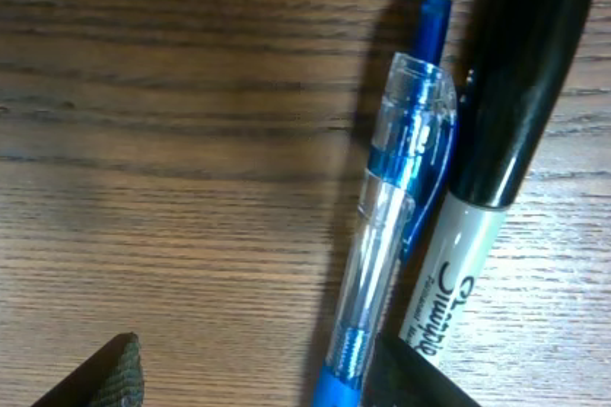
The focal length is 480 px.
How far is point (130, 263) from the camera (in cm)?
11.8
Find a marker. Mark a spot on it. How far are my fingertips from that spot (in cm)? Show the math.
Where the fingertips would meet: pixel (258, 357), depth ≈ 9.5 cm
Marker: pixel (534, 19), depth ≈ 7.8 cm
Forward = object depth - fingertip depth = 7.8 - 9.5 = -1.7 cm
Right of the fingertips ≈ 4.6 cm
Down from the fingertips ≈ -6.2 cm
Straight-line distance = √(forward² + right² + down²) = √((-1.7)² + 4.6² + (-6.2)²) = 7.9 cm
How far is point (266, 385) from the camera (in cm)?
13.6
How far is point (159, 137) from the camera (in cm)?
10.2
